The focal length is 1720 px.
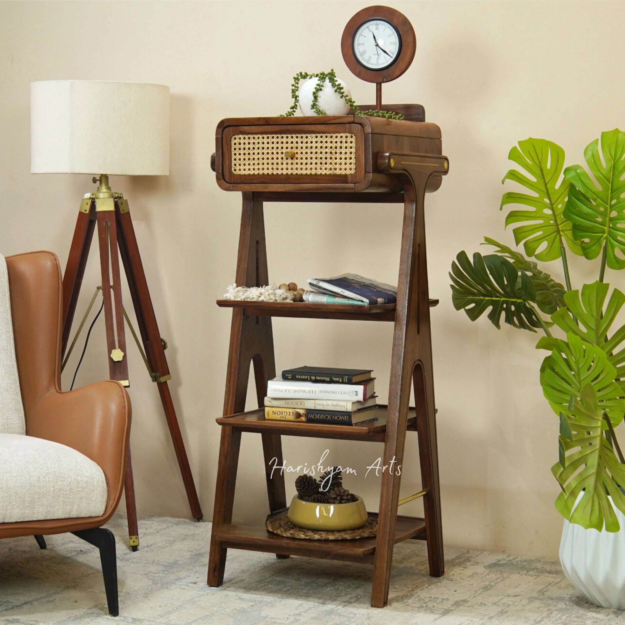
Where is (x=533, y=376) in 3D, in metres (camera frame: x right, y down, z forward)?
(0.73, 0.21, 5.69)

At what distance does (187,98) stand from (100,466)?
224 centimetres

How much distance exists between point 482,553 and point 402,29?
1.81 metres

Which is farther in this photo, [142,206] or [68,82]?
[142,206]

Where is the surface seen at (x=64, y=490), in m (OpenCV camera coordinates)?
(-0.64, 0.46, 4.44)

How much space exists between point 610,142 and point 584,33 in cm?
80

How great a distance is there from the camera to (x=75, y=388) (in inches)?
282

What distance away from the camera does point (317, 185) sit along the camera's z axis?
4.59 meters

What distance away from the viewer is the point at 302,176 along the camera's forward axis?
15.3 feet

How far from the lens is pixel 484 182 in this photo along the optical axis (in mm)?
5747

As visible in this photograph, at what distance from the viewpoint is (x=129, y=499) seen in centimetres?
582

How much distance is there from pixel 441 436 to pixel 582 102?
1.26 meters

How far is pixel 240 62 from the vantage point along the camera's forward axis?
20.8 ft

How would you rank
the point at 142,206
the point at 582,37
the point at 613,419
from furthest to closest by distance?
the point at 142,206, the point at 582,37, the point at 613,419

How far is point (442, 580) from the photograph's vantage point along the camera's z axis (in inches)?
204

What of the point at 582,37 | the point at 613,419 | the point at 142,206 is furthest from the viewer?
the point at 142,206

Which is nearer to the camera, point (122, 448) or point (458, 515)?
point (122, 448)

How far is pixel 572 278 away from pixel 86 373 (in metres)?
2.33

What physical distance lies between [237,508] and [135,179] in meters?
1.35

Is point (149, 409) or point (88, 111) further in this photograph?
point (149, 409)

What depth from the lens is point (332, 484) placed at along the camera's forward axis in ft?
16.8

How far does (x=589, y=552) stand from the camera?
181 inches

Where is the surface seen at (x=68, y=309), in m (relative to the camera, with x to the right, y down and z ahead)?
(-0.87, -0.01, 6.17)
